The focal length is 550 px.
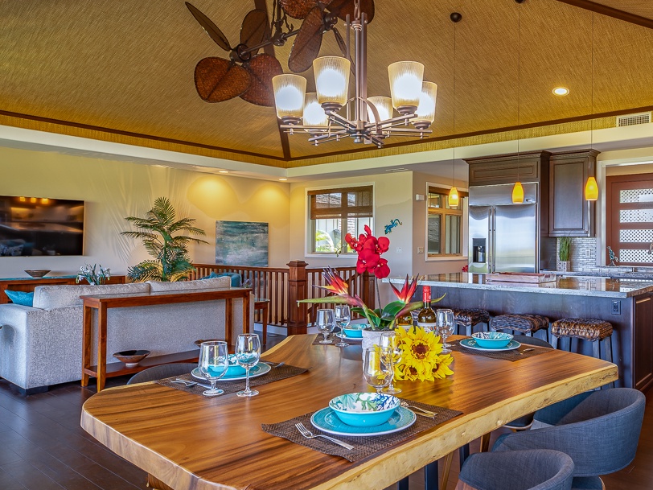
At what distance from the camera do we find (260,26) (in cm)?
378

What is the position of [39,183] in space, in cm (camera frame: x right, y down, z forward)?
(-403, -88, 826)

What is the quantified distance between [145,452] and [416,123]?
2879mm

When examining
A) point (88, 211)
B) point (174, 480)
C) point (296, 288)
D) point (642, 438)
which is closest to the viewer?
point (174, 480)

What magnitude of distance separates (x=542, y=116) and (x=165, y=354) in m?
5.50

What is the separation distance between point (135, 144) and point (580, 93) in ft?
20.4

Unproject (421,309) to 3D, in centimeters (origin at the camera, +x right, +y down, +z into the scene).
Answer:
(41, 28, 232)

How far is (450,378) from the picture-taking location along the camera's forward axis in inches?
76.7

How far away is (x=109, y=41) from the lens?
20.8ft

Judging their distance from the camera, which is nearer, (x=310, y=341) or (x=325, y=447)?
(x=325, y=447)

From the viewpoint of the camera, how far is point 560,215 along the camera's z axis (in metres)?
7.14

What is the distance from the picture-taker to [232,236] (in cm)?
1038

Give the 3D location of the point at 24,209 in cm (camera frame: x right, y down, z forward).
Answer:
(-411, -49, 804)

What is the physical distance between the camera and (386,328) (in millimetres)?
2055

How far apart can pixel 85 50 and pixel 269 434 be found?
20.4ft

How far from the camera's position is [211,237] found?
10.1 m

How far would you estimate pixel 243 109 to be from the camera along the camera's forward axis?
8266mm

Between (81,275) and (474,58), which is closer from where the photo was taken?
(474,58)

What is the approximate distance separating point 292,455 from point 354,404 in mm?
263

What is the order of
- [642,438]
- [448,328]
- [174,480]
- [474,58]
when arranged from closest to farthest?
[174,480], [448,328], [642,438], [474,58]

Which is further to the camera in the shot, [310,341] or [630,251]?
[630,251]

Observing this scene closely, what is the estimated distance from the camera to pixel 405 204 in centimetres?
955

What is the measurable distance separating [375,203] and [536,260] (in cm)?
358
